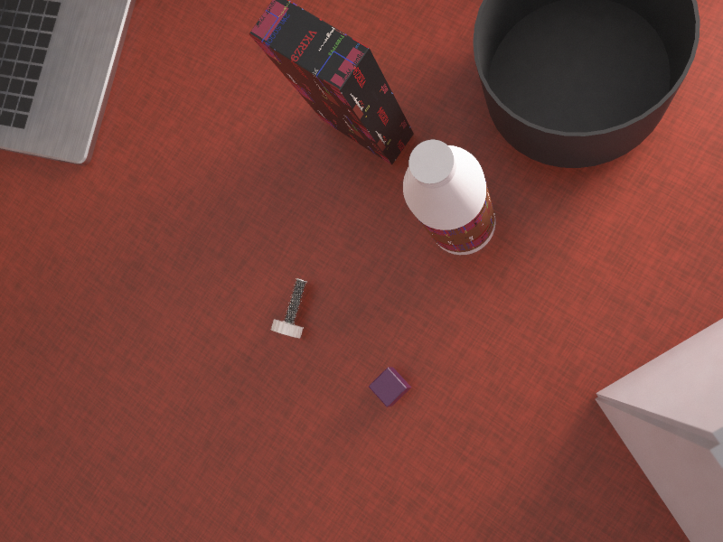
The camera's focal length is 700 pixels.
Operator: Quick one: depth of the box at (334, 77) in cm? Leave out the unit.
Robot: 49.4
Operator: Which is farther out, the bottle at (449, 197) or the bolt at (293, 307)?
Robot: bolt
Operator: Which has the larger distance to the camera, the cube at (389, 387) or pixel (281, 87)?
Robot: pixel (281, 87)
